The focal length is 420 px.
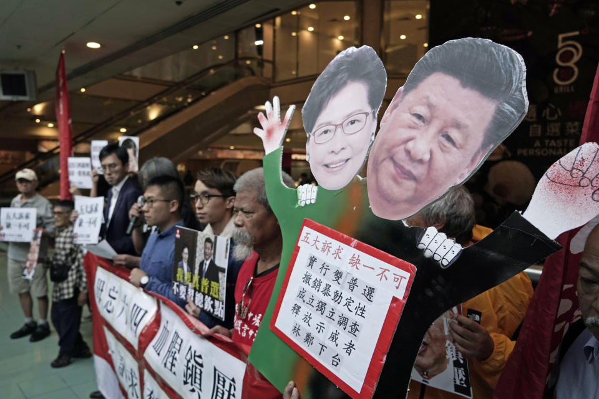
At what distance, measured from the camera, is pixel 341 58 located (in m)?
1.17

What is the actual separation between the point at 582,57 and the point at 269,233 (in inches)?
143

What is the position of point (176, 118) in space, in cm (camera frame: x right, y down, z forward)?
(-275, -183, 936)

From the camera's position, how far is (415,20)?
10.2 meters

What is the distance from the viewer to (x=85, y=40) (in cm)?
466

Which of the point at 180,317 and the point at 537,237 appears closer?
the point at 537,237

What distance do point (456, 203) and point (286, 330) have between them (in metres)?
0.61

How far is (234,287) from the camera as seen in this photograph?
194 centimetres

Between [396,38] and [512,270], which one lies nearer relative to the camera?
[512,270]

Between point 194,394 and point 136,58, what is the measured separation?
195 inches

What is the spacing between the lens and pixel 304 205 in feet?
4.02

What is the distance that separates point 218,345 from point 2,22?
418 cm

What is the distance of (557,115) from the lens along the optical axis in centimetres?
391

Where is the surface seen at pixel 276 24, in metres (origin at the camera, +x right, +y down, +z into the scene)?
(-0.75, -5.63, 13.43)

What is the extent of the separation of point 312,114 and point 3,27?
14.3 ft

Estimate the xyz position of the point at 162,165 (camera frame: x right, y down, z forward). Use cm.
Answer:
(-87, -22, 266)

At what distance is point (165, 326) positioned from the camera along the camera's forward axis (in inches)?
74.9

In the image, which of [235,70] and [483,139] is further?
[235,70]

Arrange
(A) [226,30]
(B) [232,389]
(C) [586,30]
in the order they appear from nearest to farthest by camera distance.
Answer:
(B) [232,389] → (C) [586,30] → (A) [226,30]

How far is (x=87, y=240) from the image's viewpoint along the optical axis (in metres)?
3.03

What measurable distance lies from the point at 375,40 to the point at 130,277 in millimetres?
6759

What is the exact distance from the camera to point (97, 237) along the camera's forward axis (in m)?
3.03

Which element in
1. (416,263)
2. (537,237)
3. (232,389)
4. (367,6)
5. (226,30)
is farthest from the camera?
(367,6)
